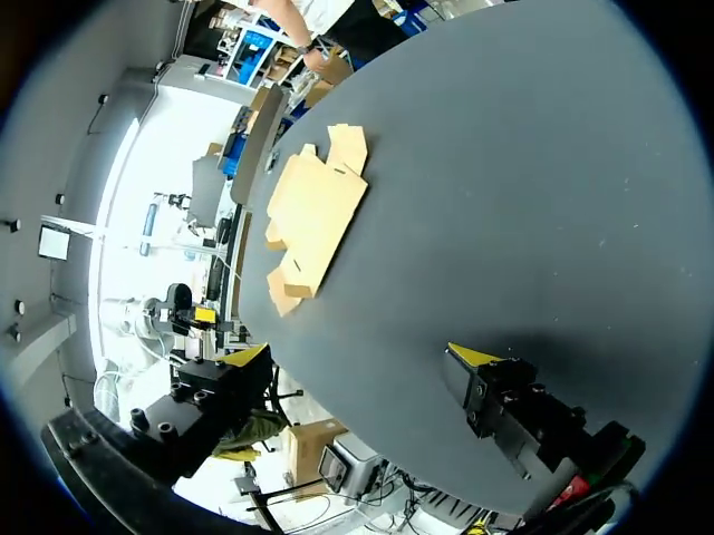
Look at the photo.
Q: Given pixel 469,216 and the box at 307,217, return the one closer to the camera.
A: Pixel 469,216
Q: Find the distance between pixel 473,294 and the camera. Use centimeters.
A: Approximately 18.5 cm
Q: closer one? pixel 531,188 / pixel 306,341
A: Pixel 531,188
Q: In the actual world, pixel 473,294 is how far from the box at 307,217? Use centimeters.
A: Approximately 35.1 cm
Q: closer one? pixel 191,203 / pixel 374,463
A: Pixel 374,463
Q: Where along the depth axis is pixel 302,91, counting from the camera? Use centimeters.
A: Approximately 224.3 cm
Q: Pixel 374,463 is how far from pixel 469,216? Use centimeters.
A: Approximately 114.0 cm
